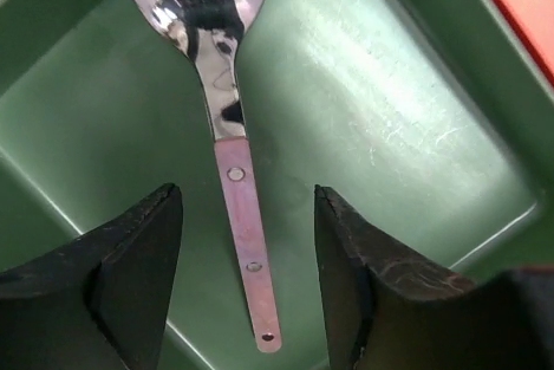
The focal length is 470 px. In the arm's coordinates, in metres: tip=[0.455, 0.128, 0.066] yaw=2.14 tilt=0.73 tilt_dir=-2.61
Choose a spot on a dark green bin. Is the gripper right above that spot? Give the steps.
Dark green bin: at (402, 104)
Going straight down, the gripper lands at: (247, 163)
Gap right in the image ≈ 0.065 m
Gap up in the image ≈ 0.026 m
Image right, in the arm's axes = (cos(yaw), sin(yaw)) = (cos(2.14), sin(2.14)) = (-0.539, 0.842)
Image up, in the arm's axes = (-sin(yaw), cos(yaw)) = (-0.842, -0.539)
Move = gap right · image right + gap up · image up = 0.065 · (-0.539, 0.842) + 0.026 · (-0.842, -0.539) = (-0.057, 0.041) m
Goal = tip + move = (0.455, 0.128) + (-0.057, 0.041) = (0.398, 0.169) m
Length of the move = √((-0.057)² + 0.041²) = 0.070 m
Lined up (within 0.02 m)? 0.070 ≥ 0.02, so no
